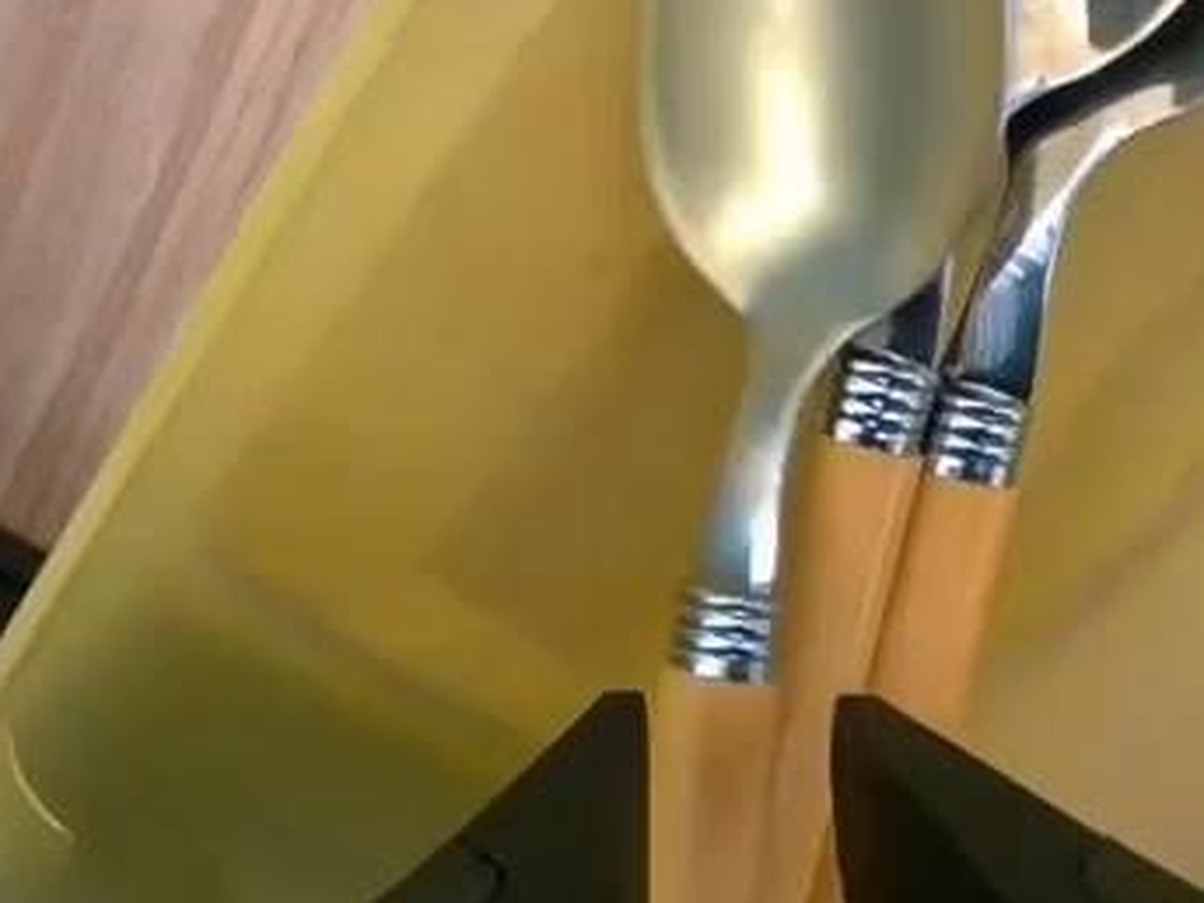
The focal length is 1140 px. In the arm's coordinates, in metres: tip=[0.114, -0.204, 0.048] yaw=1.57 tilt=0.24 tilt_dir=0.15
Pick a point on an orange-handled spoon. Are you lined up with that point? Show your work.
Orange-handled spoon: pixel (778, 323)
Spot straight below the gripper: (744, 737)
Offset right in the image ≈ 0.004 m
Offset up in the image ≈ 0.034 m
Image right, in the arm's axes = (cos(yaw), sin(yaw)) = (cos(1.57), sin(1.57)) = (0.001, 1.000)
Image up, in the arm's axes = (-sin(yaw), cos(yaw)) = (-1.000, 0.001)
Move = offset right × image right + offset up × image up = 0.004 × (0.001, 1.000) + 0.034 × (-1.000, 0.001) = (-0.034, 0.004) m
Target = tip + move = (0.114, -0.204) + (-0.034, 0.004) = (0.080, -0.200) m
Distance to move = √((-0.034)² + 0.004²) = 0.034 m
Lined up (within 0.02 m)? 0.034 ≥ 0.02, so no
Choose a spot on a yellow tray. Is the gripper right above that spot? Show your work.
Yellow tray: pixel (215, 568)
Spot straight below the gripper: (744, 737)
Offset right in the image ≈ -0.069 m
Offset up in the image ≈ -0.014 m (measured in the arm's xy plane; from this camera angle, the point appears above the landing spot)
Image right, in the arm's axes = (cos(yaw), sin(yaw)) = (cos(1.57), sin(1.57)) = (0.001, 1.000)
Image up, in the arm's axes = (-sin(yaw), cos(yaw)) = (-1.000, 0.001)
Move = offset right × image right + offset up × image up = -0.069 × (0.001, 1.000) + (-0.014) × (-1.000, 0.001) = (0.014, -0.069) m
Target = tip + move = (0.114, -0.204) + (0.014, -0.069) = (0.128, -0.273) m
Distance to move = √(0.014² + (-0.069)²) = 0.070 m
Lined up (within 0.02 m)? 0.070 ≥ 0.02, so no
